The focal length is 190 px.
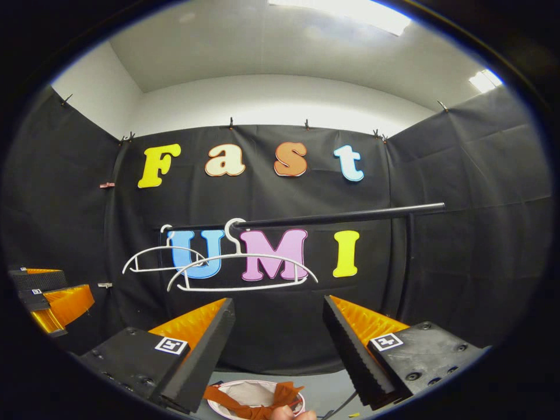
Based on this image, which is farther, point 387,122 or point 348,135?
point 387,122

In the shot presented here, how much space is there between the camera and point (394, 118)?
1547 mm

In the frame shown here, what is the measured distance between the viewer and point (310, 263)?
2.992 feet

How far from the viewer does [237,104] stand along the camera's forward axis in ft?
4.277

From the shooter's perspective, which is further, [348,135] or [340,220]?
[348,135]

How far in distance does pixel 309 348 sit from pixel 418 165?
4.837 ft

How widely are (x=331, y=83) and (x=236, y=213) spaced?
1.959m

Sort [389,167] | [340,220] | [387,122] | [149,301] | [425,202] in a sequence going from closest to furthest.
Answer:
[340,220] → [149,301] → [425,202] → [389,167] → [387,122]

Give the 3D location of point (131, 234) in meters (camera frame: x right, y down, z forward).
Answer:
(-0.842, 0.149, 0.804)

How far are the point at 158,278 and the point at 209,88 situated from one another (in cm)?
178.9

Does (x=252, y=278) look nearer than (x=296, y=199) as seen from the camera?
Yes

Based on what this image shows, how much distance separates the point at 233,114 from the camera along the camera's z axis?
1265 mm

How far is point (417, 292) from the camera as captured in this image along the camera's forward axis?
766mm

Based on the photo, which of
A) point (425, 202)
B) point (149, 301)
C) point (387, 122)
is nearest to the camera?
point (149, 301)

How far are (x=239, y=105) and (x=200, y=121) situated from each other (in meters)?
0.374

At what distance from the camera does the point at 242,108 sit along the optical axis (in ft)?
4.253

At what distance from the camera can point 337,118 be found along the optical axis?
1.411 metres

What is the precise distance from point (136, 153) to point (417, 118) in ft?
9.982

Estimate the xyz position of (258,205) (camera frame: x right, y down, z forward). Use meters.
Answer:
(-0.111, -0.026, 0.974)

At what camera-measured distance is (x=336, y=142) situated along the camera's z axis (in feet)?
3.869

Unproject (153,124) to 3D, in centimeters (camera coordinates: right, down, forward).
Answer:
(-93.7, -73.2, 100.8)

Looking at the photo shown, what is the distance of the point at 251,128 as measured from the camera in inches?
42.84

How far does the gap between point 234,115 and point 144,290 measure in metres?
1.520
